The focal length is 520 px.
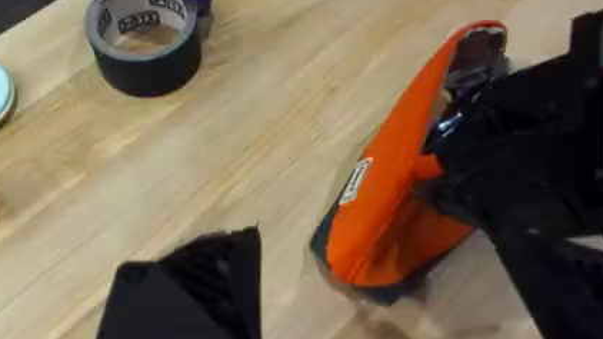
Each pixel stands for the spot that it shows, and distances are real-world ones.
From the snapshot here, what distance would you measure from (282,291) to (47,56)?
0.993 feet

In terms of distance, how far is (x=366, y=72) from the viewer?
0.487 m

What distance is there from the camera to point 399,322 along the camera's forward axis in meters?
0.378

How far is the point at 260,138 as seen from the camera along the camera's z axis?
0.444m

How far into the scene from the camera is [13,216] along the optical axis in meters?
0.390

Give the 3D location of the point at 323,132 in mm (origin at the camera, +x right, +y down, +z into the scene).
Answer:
(18, -31, 452)

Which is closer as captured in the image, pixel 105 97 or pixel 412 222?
pixel 412 222

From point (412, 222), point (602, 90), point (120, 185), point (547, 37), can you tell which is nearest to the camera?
point (602, 90)

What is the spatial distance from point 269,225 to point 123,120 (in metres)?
0.157

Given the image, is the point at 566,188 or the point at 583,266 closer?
the point at 583,266

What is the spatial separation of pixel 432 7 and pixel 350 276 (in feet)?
1.013

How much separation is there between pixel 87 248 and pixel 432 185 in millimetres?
255

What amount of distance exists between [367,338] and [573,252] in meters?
0.214

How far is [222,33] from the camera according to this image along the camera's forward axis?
496mm

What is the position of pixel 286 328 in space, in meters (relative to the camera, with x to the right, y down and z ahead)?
(-0.011, 0.114, 0.367)

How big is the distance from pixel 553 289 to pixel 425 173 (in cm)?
14.7

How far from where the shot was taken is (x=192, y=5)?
43.9cm

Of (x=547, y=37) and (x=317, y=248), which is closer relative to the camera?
(x=317, y=248)

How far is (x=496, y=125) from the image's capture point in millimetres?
283

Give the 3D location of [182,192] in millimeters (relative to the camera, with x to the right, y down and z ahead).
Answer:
(-96, 18, 413)

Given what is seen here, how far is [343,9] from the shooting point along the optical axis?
1.715ft

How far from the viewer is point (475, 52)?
16.61 inches

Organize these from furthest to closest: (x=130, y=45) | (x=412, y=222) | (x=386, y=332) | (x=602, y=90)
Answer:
(x=130, y=45) > (x=386, y=332) > (x=412, y=222) > (x=602, y=90)
